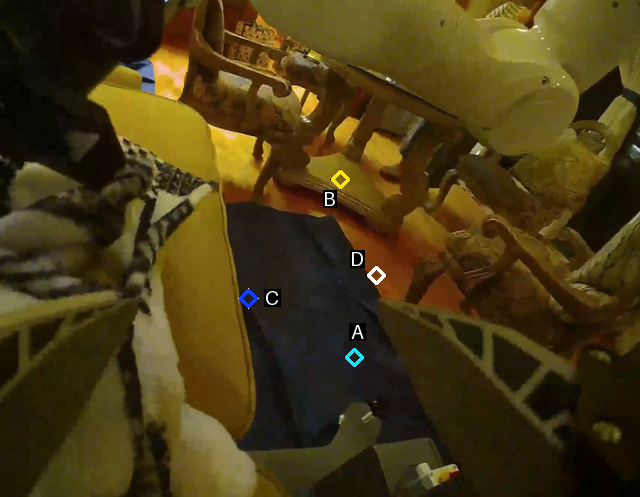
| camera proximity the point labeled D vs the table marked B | point labeled D |
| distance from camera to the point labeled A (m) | 1.25 |
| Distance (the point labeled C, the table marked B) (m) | 1.07 |
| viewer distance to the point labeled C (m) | 1.22 |
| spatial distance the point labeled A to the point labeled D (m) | 0.56 |
